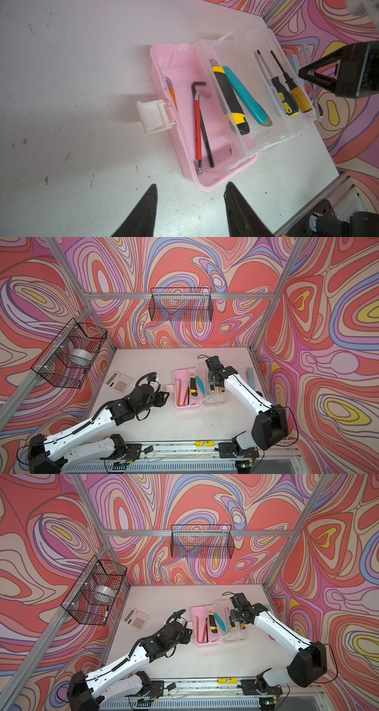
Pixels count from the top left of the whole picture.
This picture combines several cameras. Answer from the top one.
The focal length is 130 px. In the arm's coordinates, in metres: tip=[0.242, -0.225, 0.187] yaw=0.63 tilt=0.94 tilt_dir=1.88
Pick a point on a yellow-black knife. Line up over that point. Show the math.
Yellow-black knife: pixel (231, 103)
Spot straight below the gripper: (150, 183)
Gap right in the picture ≈ 0.123 m
Gap up in the picture ≈ 0.133 m
Picture right, in the arm's axes = (cos(yaw), sin(yaw)) = (cos(0.63), sin(0.63)) = (0.808, 0.589)
Picture up, in the arm's axes = (-sin(yaw), cos(yaw)) = (-0.589, 0.808)
Move = gap right × picture right + gap up × picture up = 0.123 × (0.808, 0.589) + 0.133 × (-0.589, 0.808) = (0.021, 0.180) m
Goal = tip + move = (0.242, -0.225) + (0.021, 0.180) = (0.263, -0.045) m
Length of the move = √(0.021² + 0.180²) = 0.181 m
Lined up to begin with (within 0.02 m)? 0.181 ≥ 0.02, so no
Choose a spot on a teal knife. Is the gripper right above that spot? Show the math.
Teal knife: pixel (246, 96)
Spot straight below the gripper: (150, 183)
Gap right in the picture ≈ 0.166 m
Gap up in the picture ≈ 0.158 m
Picture right, in the arm's axes = (cos(yaw), sin(yaw)) = (cos(0.63), sin(0.63)) = (0.808, 0.589)
Picture up, in the arm's axes = (-sin(yaw), cos(yaw)) = (-0.589, 0.808)
Move = gap right × picture right + gap up × picture up = 0.166 × (0.808, 0.589) + 0.158 × (-0.589, 0.808) = (0.041, 0.225) m
Goal = tip + move = (0.242, -0.225) + (0.041, 0.225) = (0.283, 0.000) m
Length of the move = √(0.041² + 0.225²) = 0.229 m
Lined up (within 0.02 m)? 0.229 ≥ 0.02, so no
